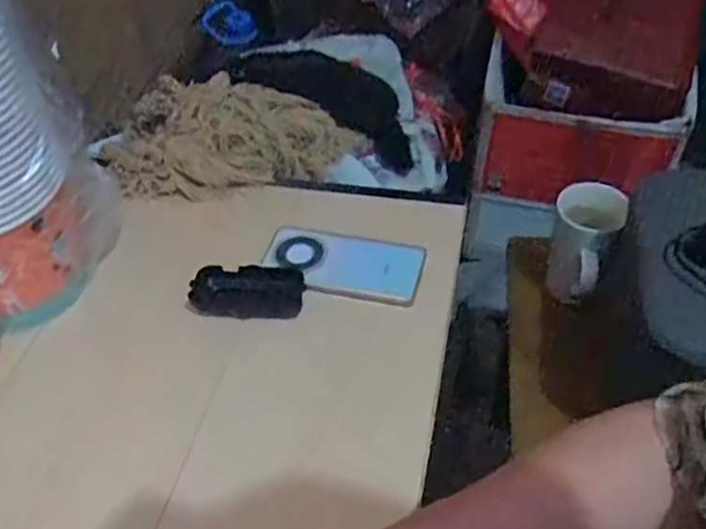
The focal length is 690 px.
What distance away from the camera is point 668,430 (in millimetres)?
390

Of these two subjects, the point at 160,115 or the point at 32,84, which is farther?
the point at 160,115

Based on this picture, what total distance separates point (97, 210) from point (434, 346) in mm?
347

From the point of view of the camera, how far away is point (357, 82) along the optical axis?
3.734ft

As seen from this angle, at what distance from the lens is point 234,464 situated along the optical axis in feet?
1.874

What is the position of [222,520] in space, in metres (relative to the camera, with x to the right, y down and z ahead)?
(-0.104, 0.204, 0.550)

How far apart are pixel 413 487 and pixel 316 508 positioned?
8.0cm

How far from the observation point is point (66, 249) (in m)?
0.645

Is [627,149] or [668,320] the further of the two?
[627,149]

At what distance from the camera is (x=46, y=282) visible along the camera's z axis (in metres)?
0.647

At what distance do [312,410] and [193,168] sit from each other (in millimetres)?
340

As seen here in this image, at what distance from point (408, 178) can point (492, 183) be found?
267 millimetres

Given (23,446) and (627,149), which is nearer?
(23,446)

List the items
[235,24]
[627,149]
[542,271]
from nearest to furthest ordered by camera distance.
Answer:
[542,271] < [627,149] < [235,24]

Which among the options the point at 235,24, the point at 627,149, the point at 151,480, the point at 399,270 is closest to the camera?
the point at 151,480

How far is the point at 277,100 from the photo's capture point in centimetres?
83.7

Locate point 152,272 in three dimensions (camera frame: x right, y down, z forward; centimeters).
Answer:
(-21.1, 0.8, 72.7)

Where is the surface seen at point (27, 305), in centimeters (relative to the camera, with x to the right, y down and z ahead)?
(-30.4, 3.9, 64.6)

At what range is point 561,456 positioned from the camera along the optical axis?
0.384 m

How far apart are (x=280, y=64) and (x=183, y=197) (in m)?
0.474

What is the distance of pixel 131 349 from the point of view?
2.172ft

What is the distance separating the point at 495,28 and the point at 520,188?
0.310 meters

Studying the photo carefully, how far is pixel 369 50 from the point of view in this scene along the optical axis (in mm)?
1211
